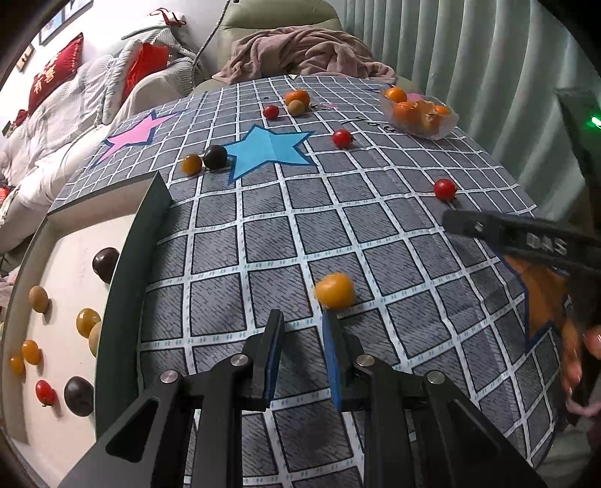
Q1. If the small orange fruit near (x=334, y=292) gets picked up only if it is not farther from the camera than the red tomato near (x=445, y=190), does the small orange fruit near (x=334, y=292) get picked up?
A1. yes

Q2. If someone said the small orange fruit near (x=334, y=292) is to the right of the red tomato near (x=445, y=190) in this photo, would they be wrong?
A2. yes

Q3. In a mirrored copy of this image, which would be further left, the red tomato near (x=445, y=190) or the small orange fruit near (x=334, y=292)?
A3. the red tomato

Q4. If depth keying removed only the more distant of the red tomato near (x=445, y=190) and the small orange fruit near (x=334, y=292), would the small orange fruit near (x=334, y=292) stay in the picture?
A4. yes

